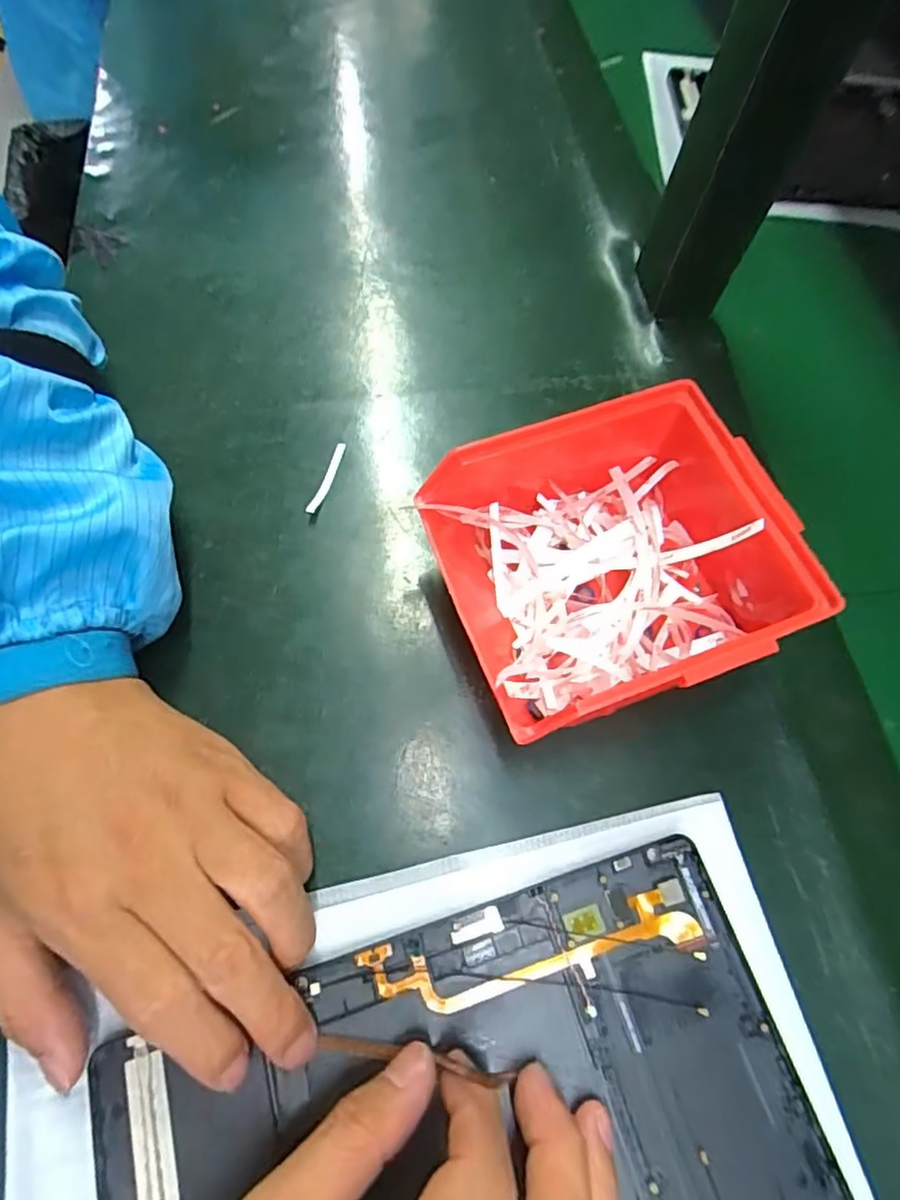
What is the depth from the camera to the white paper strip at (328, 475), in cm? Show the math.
Opposite edges: (345, 443), (309, 516)
True size across the view ≈ 4.3 cm
Apparent size = √((345 − 309)² + (516 − 443)²) = 81 px
Focal length ≈ 620 px
Depth = focal length × true size ÷ apparent size = 620 × 4.3 ÷ 81 = 32.9 cm
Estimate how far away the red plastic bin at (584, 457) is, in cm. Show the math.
Opposite edges: (462, 627), (785, 497)
True size across the view ≈ 15.3 cm
Apparent size = √((785 − 462)² + (627 − 497)²) = 348 px
Depth = focal length × true size ÷ apparent size = 620 × 15.3 ÷ 348 = 27.3 cm
